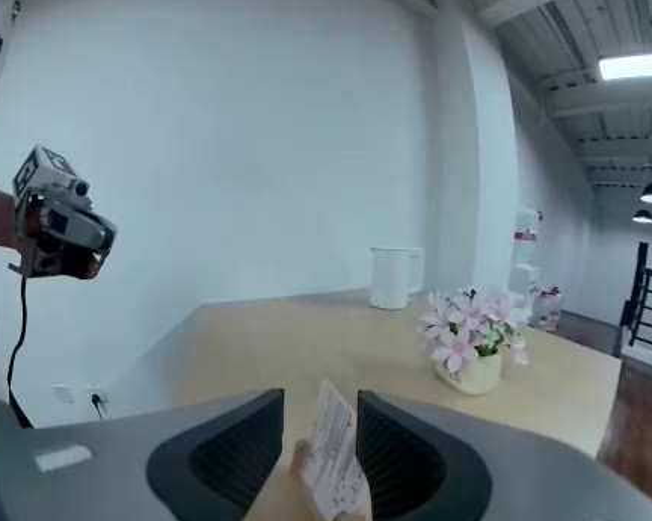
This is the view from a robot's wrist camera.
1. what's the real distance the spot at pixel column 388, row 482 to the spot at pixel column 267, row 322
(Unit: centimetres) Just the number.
65.3
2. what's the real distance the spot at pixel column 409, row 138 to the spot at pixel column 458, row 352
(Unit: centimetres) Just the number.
120.4
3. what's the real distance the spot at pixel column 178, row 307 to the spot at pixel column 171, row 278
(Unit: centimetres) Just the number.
12.0
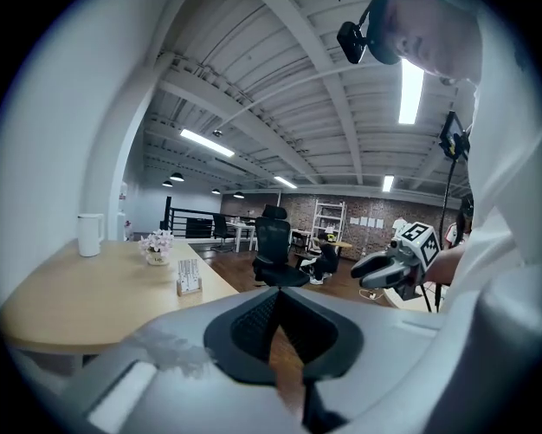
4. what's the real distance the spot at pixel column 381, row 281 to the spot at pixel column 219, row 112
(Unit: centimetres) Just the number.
252.3
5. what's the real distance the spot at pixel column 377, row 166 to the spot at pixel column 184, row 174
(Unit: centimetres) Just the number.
624.7
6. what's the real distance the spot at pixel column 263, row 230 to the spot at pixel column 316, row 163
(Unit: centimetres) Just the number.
315.1
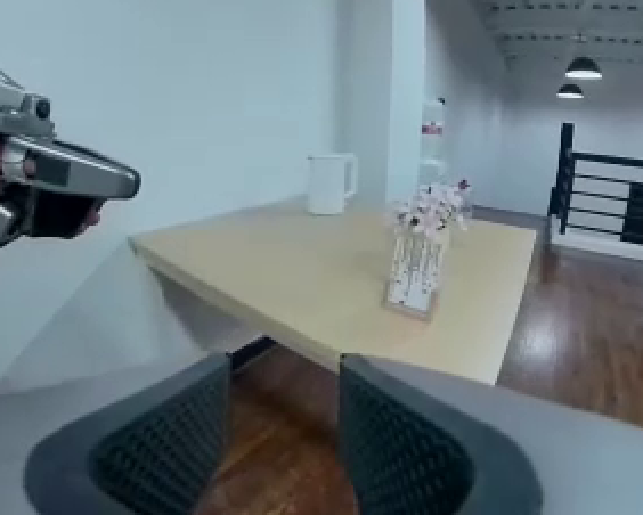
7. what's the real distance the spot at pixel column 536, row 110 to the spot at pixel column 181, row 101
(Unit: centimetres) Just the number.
533.0
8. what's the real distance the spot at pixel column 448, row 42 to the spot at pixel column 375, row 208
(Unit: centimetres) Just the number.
262.6
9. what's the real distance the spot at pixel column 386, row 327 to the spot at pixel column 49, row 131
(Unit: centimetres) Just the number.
58.4
